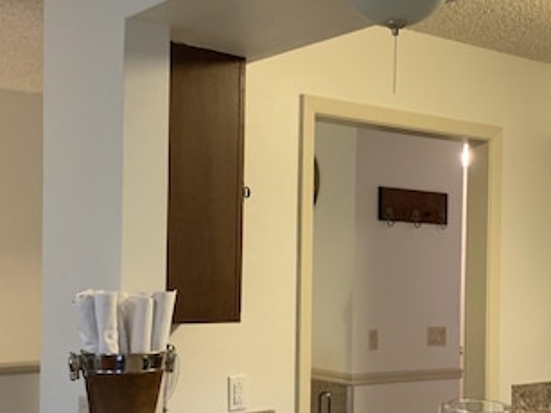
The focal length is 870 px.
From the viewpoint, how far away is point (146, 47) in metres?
2.13

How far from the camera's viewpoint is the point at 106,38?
2166mm

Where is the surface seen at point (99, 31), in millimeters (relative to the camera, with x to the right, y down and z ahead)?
(-430, -428, 2200)

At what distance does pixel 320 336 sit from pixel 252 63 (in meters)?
2.30

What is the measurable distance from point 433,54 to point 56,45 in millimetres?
1431

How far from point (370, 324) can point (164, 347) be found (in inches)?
111

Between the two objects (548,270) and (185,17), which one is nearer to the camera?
(185,17)

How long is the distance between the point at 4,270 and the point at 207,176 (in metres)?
2.51

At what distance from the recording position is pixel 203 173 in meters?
2.27

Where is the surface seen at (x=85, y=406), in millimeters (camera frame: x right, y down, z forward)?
(-472, 499, 2176)

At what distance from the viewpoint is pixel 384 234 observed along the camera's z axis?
189 inches

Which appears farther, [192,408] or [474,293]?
[474,293]

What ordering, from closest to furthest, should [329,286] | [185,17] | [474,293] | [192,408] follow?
1. [185,17]
2. [192,408]
3. [474,293]
4. [329,286]

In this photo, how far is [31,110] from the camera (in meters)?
4.57

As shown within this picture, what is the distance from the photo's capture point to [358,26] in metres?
2.11

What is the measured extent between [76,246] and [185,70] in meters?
0.53

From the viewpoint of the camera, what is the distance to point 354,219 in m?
4.70

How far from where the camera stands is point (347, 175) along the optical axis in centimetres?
471

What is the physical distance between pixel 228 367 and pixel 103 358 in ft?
2.71

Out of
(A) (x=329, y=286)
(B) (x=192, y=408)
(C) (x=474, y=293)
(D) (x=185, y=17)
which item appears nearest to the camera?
(D) (x=185, y=17)

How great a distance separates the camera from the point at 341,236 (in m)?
4.74

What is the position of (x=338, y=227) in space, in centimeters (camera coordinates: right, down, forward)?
(34, 11, 476)

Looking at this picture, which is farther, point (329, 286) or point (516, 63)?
point (329, 286)
